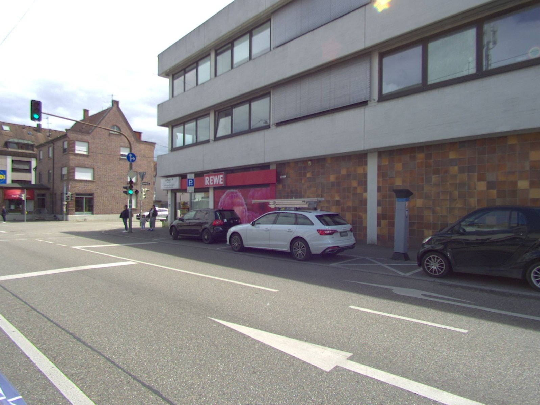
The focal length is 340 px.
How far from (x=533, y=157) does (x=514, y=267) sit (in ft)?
15.0

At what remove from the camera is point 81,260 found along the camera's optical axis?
364 inches

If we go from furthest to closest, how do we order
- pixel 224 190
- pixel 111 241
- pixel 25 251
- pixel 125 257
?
pixel 224 190, pixel 111 241, pixel 25 251, pixel 125 257

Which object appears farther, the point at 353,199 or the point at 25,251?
the point at 353,199

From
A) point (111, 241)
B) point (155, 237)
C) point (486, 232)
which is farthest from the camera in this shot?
point (155, 237)

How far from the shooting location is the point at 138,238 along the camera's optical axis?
16.8 metres

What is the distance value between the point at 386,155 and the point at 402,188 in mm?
2849

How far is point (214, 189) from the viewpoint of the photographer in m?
20.0

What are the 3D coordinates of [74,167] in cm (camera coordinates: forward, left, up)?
(3743, 2230, 384)

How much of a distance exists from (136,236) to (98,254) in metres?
7.28

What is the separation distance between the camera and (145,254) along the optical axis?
10715mm

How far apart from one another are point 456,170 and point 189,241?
1044 cm

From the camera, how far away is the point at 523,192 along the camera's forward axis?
9.62 metres

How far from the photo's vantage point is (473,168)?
10.5 meters

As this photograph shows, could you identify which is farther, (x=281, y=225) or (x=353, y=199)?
(x=353, y=199)

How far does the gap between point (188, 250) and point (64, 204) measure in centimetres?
3197

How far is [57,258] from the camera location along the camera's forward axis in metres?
9.57

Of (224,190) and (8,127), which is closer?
(224,190)

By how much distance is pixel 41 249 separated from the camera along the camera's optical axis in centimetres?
1148

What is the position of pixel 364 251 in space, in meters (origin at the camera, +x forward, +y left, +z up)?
(11.34, -3.13, -1.60)

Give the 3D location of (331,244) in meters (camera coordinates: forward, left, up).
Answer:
(9.23, -1.68, -1.11)

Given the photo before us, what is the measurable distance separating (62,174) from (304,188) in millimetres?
35363

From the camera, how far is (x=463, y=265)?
7220mm
